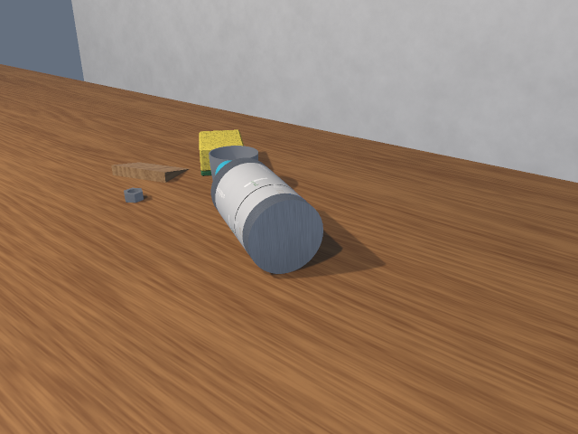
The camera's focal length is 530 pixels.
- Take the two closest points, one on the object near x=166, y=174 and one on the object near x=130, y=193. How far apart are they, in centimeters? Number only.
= 4.8
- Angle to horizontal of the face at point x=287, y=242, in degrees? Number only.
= 90
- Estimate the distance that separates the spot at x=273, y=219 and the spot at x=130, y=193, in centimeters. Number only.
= 23.2
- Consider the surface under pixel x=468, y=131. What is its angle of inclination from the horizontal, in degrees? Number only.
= 90
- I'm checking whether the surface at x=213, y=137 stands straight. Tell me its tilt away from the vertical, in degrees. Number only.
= 90
